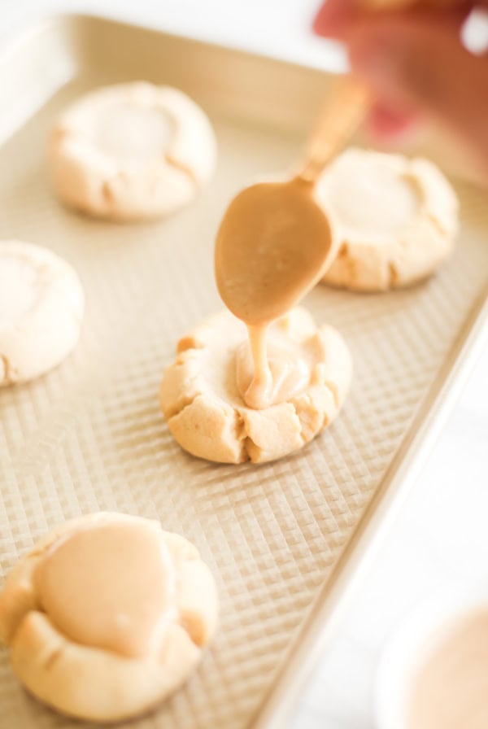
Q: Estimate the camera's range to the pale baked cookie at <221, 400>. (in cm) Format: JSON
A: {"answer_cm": 38.8}
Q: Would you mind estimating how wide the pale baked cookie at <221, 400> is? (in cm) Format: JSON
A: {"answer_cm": 5.8}
